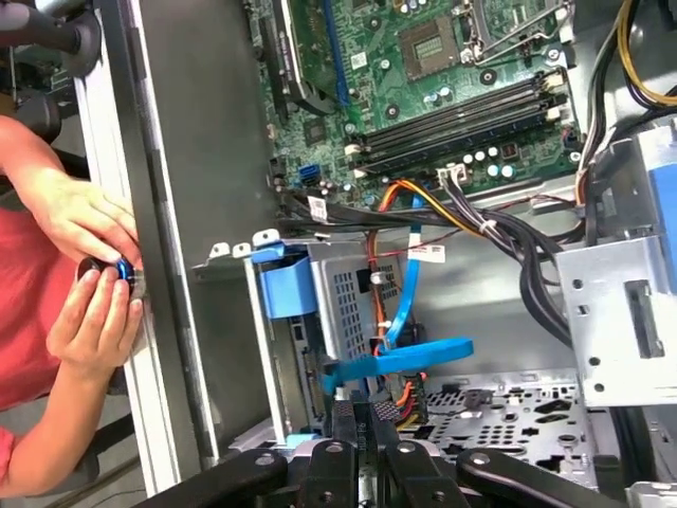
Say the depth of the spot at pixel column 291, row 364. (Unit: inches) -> 9.2 in.
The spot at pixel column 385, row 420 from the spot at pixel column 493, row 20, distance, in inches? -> 11.7 in.
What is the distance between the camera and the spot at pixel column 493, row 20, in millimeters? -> 303 mm.
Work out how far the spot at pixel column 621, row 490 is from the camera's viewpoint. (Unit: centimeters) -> 15.3 cm.
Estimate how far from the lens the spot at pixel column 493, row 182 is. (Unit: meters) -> 0.310 m.
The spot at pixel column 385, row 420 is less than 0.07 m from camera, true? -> No.
